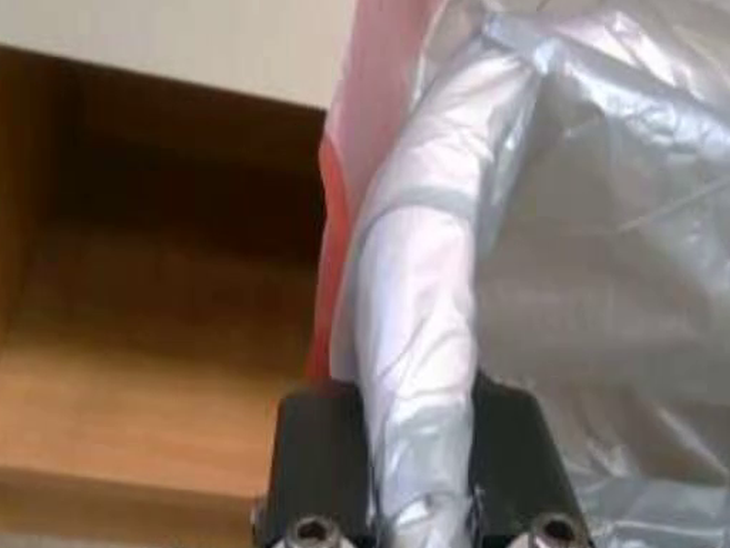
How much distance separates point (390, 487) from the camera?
0.100 metres

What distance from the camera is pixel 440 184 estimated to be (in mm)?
116

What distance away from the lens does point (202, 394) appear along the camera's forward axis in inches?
18.54

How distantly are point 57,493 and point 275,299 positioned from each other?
0.196m

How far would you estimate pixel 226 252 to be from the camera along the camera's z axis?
1.864 feet

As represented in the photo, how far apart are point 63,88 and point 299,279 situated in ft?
0.723

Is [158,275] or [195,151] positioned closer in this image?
[158,275]

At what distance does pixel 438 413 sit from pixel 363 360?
0.052ft

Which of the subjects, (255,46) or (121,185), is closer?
(255,46)

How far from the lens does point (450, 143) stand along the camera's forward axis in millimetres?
119

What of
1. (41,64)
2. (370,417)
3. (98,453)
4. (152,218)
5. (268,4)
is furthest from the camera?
(152,218)

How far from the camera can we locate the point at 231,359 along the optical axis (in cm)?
49.6

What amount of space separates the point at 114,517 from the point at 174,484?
0.189ft

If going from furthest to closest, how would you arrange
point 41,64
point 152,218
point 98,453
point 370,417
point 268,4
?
1. point 152,218
2. point 41,64
3. point 98,453
4. point 268,4
5. point 370,417

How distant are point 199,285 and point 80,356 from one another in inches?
4.12

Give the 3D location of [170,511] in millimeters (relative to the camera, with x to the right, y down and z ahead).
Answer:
(-128, 117, 442)

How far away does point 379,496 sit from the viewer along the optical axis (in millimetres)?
102

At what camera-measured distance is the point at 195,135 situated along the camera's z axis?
635 millimetres

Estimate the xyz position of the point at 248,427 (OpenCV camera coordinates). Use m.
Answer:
(-0.079, 0.078, 0.463)

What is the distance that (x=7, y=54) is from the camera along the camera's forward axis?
1.381 feet

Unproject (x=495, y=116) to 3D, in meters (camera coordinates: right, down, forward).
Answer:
(0.023, -0.021, 0.126)

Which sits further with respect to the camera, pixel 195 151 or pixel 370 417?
pixel 195 151

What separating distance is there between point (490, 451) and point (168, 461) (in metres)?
0.360
